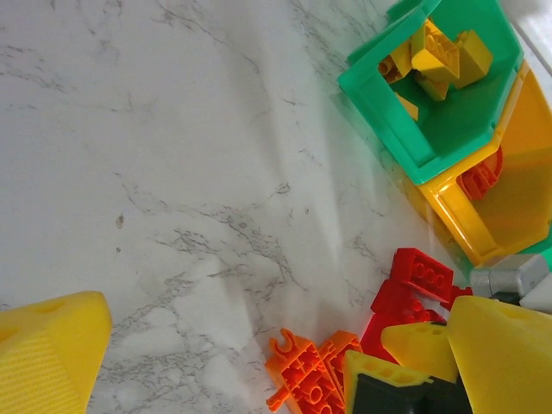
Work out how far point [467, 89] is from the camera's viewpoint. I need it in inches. Roughly 13.5 in.
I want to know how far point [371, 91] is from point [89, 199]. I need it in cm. They're about 21.4 cm apart.
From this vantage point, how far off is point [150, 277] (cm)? Point [150, 277] sits about 19.8 cm away.
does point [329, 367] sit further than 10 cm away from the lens Yes.
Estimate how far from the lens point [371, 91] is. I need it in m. Depth: 0.265 m.
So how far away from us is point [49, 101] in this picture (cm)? 18.0 cm from the camera.
